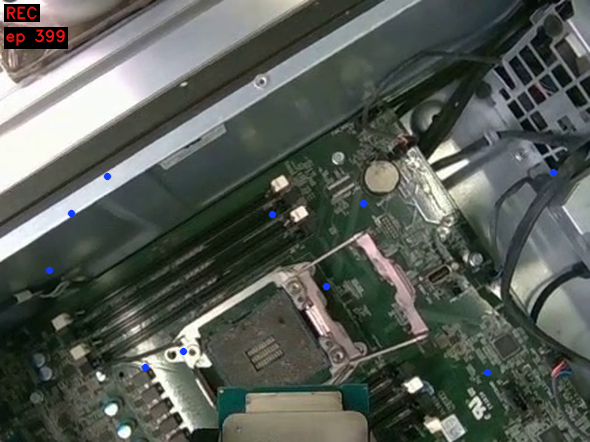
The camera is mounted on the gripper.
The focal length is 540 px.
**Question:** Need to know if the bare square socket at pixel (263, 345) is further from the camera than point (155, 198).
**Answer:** yes

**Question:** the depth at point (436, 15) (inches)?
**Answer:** 9.5 inches

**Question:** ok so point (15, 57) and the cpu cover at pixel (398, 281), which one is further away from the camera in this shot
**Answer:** point (15, 57)

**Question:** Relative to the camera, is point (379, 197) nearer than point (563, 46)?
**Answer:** no

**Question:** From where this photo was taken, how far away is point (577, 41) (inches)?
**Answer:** 10.3 inches

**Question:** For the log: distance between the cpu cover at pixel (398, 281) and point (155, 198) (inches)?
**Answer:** 4.9 inches

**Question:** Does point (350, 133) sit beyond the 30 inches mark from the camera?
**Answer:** no

